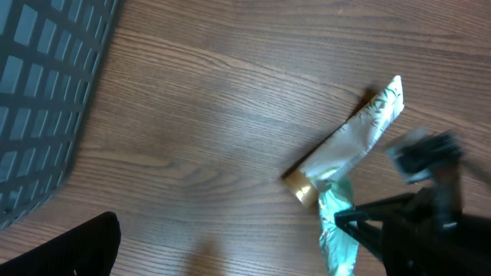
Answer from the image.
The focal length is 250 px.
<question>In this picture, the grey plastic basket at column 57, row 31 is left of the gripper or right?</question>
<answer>left</answer>
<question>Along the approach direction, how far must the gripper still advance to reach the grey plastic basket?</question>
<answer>approximately 16.2cm</answer>
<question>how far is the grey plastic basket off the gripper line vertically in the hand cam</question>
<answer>up by 6.2cm</answer>
